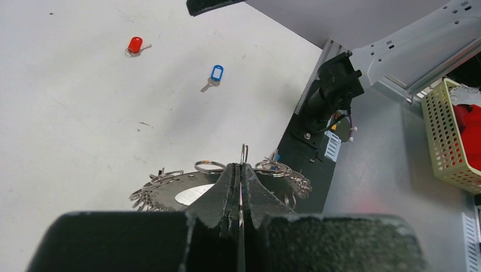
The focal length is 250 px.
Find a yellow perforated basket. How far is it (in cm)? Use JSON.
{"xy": [453, 170], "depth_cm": 55.2}
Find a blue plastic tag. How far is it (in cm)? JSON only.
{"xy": [218, 71], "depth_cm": 53.6}
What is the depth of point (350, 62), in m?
0.444
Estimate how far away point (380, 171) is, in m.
0.552
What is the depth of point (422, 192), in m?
0.563
